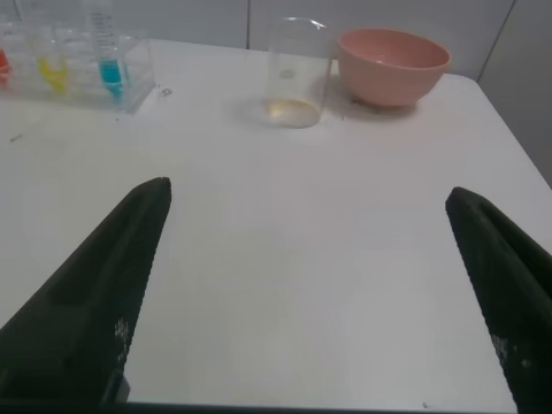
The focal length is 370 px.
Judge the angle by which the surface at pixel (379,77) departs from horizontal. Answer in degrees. 72
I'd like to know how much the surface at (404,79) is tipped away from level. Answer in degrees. 73
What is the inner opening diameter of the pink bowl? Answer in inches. 6
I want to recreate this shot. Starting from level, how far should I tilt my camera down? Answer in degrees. 42
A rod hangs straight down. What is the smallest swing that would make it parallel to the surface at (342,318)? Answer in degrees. 90
